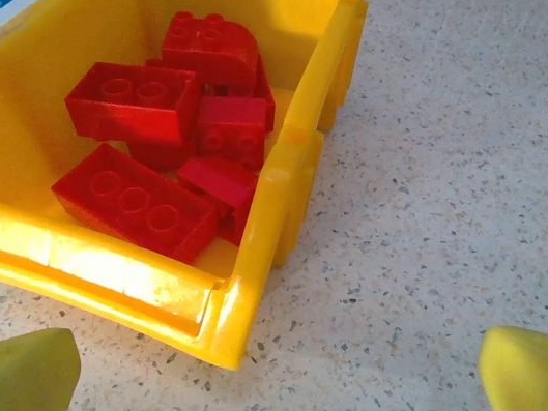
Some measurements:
1. Depth reading at the red legos near (x=135, y=101)?
A) 7 in B) 13 in
A)
2. Which is at less depth: the point at (x=115, y=257) or the point at (x=512, y=309)?
A) the point at (x=115, y=257) B) the point at (x=512, y=309)
A)
3. Is the point at (x=118, y=58) located more distant from the camera compared to the point at (x=3, y=268)?
A) Yes B) No
A)
4. checking depth order, the point at (x=30, y=51) or the point at (x=465, y=265) nearer the camera?
A) the point at (x=465, y=265) B) the point at (x=30, y=51)
B)
5. If I'm looking through this camera, how far away is the point at (x=135, y=375)?
A) 3 in B) 6 in
B)
6. Can you estimate how far the point at (x=135, y=375) is from the red legos near (x=135, y=101)?
A) 3 in B) 4 in
B)
